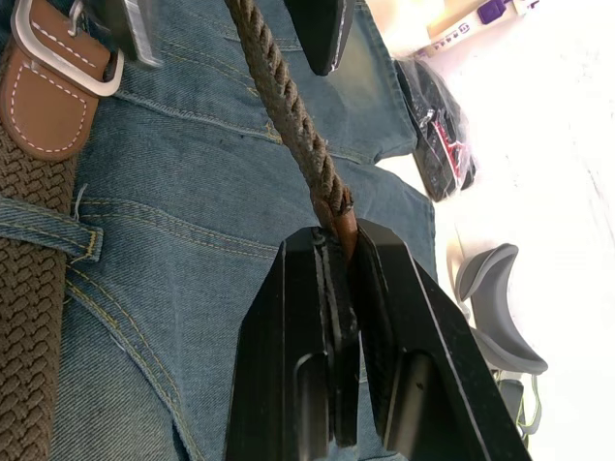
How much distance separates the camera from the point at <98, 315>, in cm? 14.7cm
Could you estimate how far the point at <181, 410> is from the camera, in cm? 17.1cm
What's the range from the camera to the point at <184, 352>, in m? 0.179m
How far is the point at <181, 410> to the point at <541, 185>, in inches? 22.4in
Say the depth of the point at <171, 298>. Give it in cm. 17.9cm
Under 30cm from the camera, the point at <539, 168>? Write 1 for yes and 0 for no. 0
